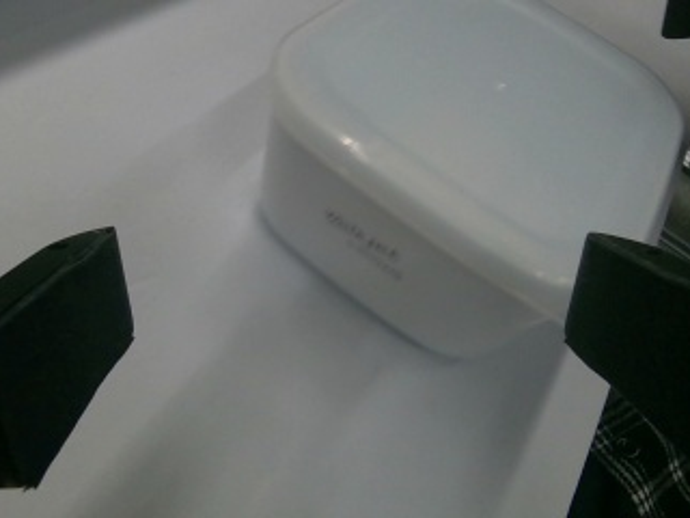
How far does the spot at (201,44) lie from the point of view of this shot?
22.0 centimetres
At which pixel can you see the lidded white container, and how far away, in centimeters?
(464,162), 12.2 centimetres
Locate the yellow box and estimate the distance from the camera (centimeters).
not in view
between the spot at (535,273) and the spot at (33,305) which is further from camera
the spot at (535,273)
